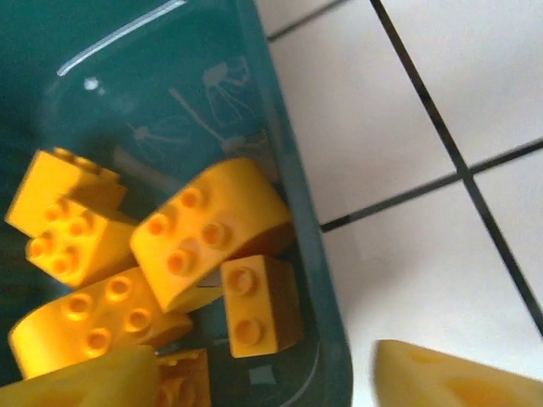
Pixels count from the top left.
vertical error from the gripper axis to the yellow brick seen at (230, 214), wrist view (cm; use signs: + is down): -2.0
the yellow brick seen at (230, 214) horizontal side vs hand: left
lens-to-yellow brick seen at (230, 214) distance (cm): 12.6
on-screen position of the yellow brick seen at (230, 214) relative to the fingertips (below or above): above
